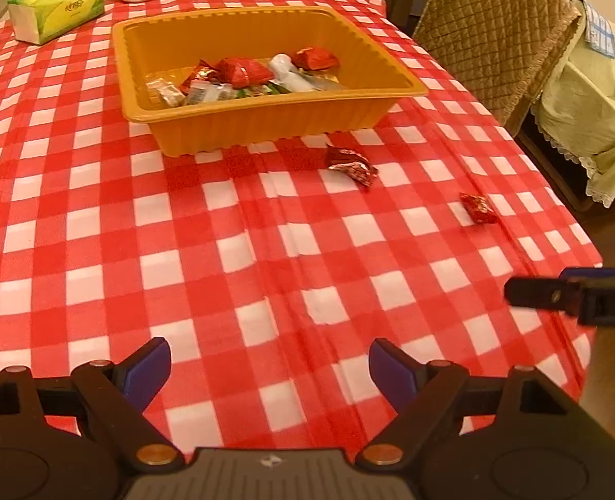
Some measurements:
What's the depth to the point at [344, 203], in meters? Somewhere near 0.318 m.
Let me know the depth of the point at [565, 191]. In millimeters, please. Roughly 1700 mm.
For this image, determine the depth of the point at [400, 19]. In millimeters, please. 2618 mm.
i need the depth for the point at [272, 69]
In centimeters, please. Its depth is about 38.9 cm.
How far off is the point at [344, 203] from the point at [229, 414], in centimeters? About 18.9 cm.
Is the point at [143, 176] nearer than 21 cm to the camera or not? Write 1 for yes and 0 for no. 0
